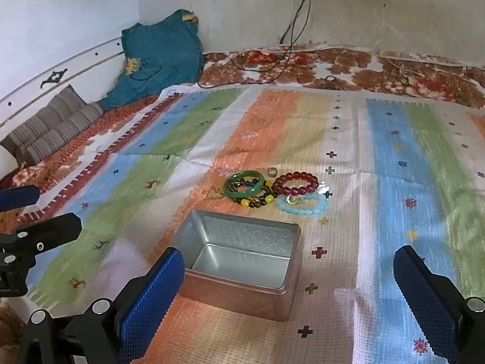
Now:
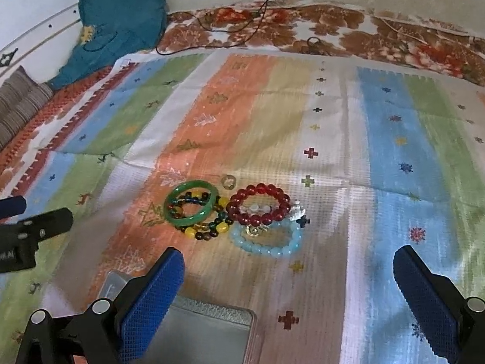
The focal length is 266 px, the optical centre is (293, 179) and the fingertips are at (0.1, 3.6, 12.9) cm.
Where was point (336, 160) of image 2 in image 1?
[350, 159]
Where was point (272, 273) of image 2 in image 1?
[306, 225]
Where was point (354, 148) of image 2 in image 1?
[363, 152]
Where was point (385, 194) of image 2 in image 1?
[386, 178]
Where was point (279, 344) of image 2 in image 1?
[312, 268]
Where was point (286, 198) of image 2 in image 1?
[315, 179]
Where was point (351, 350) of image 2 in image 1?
[365, 268]
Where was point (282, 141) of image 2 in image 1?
[310, 147]
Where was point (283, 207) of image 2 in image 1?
[313, 184]
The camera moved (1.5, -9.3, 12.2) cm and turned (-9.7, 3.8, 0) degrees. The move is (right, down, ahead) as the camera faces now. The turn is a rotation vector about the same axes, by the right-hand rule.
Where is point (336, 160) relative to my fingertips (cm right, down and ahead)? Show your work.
Match in image 1: (350, 159)
Lens distortion: small
Corrected for the turn = (350, 159) rotated by (9.7, -3.8, 0) degrees = (333, 113)
Shift in y = 113 − 160 = -47 px
Pixels from centre = 113 − 179 = -66 px
Depth = (focal length × move down − pixels from centre × move ahead) / shift = (266 × (-9.3) − (-66) × 12.2) / (-47) = (-2473.8 − (-805.2)) / (-47) = -1668.6 / (-47) = 35.5 cm
Right of the camera = (x − centre x) × depth / focal length = (336 − 293) × 35.5 / 266 = 5.7 cm
Down from the camera = (y − centre y) × depth / focal length = (160 − 179) × 35.5 / 266 = -2.5 cm
Offset = (right, down, depth) − fingertips = (5.7, -2.5, 35.5) − (0.1, 3.6, 12.9) = (5.6, -6.1, 22.6) cm
Between the fingers? no
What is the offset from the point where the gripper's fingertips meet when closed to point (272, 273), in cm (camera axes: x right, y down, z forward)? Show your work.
Match in image 1: (306, 225)
Lens distortion: small
Corrected for the turn = (306, 225) rotated by (9.7, -3.8, 0) degrees = (288, 179)
Shift in y = 179 − 273 = -94 px
Pixels from centre = 179 − 179 = 0 px
Depth = (focal length × move down − pixels from centre × move ahead) / shift = (266 × (-9.3) − 0 × 12.2) / (-94) = (-2473.8 − 0) / (-94) = -2473.8 / (-94) = 26.3 cm
Right of the camera ≈ -2.2 cm
Down from the camera ≈ 9.8 cm
Offset = (right, down, depth) − fingertips = (-2.2, 9.8, 26.3) − (0.1, 3.6, 12.9) = (-2.3, 6.2, 13.4) cm
Between the fingers? no
